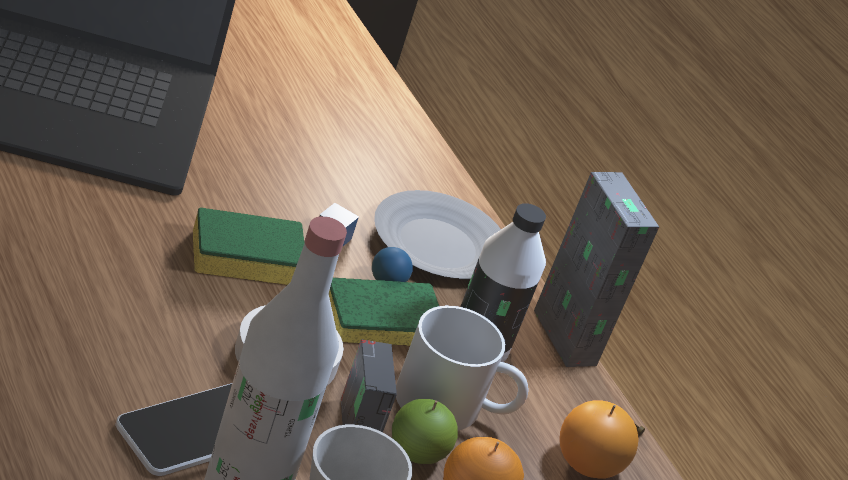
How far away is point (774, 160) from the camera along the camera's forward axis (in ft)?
12.449

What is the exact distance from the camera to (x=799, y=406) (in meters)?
3.127

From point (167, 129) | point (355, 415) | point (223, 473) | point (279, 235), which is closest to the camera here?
point (223, 473)

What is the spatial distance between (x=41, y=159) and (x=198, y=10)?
30.0cm

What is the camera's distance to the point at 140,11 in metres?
2.044

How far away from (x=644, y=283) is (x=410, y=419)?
172.1 centimetres

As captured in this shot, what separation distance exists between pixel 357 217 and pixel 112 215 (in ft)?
0.843

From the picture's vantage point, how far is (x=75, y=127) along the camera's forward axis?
6.243 feet

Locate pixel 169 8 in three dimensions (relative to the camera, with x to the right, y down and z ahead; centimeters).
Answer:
(-29.4, -26.7, 204.7)

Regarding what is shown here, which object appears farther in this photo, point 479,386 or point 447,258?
point 447,258

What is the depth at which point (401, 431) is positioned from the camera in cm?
162.9

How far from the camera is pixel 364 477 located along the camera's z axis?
5.125 feet

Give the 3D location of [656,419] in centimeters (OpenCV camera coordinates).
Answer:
(39.1, 30.2, 298.6)

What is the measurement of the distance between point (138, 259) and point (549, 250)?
5.254ft

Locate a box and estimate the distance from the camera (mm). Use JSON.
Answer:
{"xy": [595, 268], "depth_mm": 1779}

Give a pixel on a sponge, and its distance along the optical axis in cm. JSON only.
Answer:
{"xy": [379, 309], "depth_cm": 178.1}

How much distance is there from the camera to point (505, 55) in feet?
12.558

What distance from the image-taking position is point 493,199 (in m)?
3.374

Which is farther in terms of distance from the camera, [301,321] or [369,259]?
[369,259]
